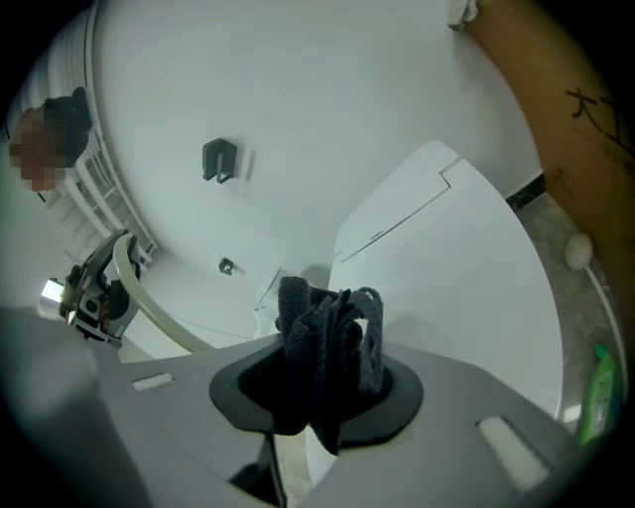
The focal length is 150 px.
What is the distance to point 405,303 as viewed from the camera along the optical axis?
177 millimetres

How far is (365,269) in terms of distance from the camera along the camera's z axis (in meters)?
0.291

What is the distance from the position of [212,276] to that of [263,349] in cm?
259.5

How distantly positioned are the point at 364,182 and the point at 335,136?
18.0 cm

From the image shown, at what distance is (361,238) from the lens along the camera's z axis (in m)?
0.356

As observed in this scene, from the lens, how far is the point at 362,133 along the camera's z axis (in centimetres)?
35.2

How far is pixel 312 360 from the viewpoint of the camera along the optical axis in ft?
0.244

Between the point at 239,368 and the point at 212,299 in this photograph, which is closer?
the point at 239,368

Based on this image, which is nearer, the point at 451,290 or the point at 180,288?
the point at 451,290

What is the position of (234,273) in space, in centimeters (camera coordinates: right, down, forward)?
(-97.5, 16.8, 160.0)

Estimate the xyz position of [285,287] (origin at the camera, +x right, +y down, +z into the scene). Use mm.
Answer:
(-21, 18, 94)

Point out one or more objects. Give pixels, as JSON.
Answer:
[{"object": "toilet brush", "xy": [149, 304]}, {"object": "bunched cloth", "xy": [326, 333]}]

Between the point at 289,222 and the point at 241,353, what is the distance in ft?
2.389

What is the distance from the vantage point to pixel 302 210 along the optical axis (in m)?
0.664

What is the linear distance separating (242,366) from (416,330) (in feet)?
0.574

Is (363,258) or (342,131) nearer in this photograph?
(363,258)

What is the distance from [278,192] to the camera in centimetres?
61.4

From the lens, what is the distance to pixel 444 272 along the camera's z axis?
0.466ft
